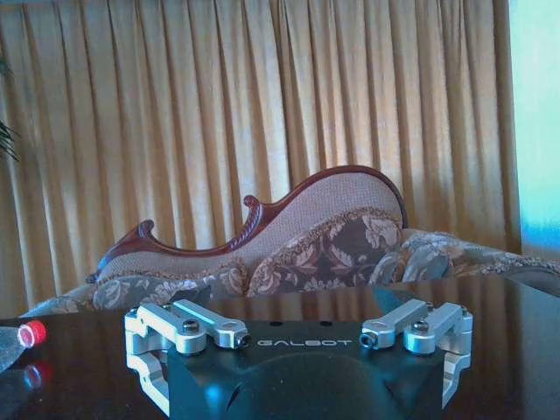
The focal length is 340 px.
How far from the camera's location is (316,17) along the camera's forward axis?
229.5 cm

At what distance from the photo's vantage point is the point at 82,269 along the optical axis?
2.364 meters

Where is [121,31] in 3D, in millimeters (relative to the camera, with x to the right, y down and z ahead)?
(-1028, -1195, 2250)

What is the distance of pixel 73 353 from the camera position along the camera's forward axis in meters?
0.463

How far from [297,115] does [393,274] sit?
4.819ft

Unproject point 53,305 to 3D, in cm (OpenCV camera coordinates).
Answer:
(-94.1, 39.7, 143.5)

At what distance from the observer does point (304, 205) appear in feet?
5.824

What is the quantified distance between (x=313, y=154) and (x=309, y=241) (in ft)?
3.129

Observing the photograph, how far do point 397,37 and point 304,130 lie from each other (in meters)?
0.893

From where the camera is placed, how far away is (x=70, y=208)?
7.626 feet

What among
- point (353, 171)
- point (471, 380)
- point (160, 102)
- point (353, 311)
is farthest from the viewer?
point (160, 102)

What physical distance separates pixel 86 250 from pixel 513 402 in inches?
100.85

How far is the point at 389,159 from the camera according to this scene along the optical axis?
2351 mm

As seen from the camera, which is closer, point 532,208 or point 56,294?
point 532,208

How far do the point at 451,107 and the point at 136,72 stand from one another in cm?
215.1

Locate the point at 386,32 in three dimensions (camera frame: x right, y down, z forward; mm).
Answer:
(744, -1215, 2303)

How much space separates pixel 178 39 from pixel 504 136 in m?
2.290

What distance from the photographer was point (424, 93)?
91.97 inches

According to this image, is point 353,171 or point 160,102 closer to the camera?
point 353,171

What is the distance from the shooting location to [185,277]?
1610 mm

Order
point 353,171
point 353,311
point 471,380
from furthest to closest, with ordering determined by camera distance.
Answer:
point 353,171 → point 353,311 → point 471,380

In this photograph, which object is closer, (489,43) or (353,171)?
(353,171)

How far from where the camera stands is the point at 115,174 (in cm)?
231.0
